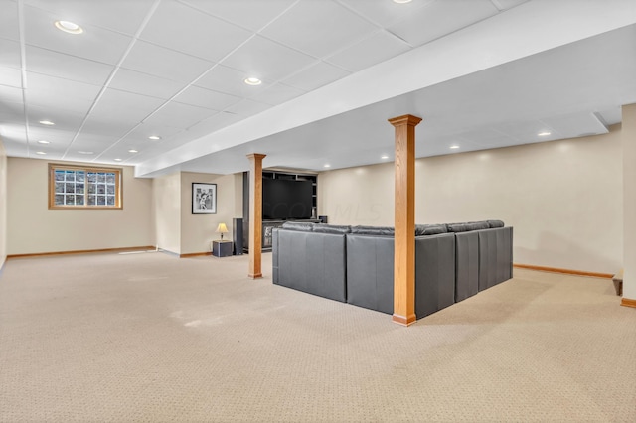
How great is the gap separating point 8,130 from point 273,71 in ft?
17.5

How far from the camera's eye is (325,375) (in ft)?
8.30

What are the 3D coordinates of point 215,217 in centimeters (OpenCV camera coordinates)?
(-284, 18, 950)

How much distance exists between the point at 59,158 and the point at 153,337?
26.2ft

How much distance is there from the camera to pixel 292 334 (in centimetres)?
339

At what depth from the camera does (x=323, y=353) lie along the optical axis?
2924mm

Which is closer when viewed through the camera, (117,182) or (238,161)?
(238,161)

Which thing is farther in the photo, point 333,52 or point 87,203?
point 87,203

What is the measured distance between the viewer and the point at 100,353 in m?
2.92

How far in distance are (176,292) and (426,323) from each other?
11.7ft

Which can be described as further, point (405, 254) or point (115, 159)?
point (115, 159)

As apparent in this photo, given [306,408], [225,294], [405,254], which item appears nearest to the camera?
[306,408]

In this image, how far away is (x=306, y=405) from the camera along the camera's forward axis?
2.15 m

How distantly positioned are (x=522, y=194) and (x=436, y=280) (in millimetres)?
3870

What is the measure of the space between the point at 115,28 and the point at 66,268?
253 inches

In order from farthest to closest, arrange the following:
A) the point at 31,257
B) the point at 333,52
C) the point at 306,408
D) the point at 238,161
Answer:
1. the point at 31,257
2. the point at 238,161
3. the point at 333,52
4. the point at 306,408

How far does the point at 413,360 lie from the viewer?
2773 mm

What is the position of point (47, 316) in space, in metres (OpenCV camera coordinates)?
(-3.13, 1.21, 3.98)

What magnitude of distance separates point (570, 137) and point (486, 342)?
479 centimetres

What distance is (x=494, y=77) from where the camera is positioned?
278 cm

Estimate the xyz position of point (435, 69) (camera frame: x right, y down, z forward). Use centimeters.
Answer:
(98, -119, 287)

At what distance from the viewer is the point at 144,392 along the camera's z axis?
2295 millimetres

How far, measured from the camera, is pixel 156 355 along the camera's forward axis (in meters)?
2.88
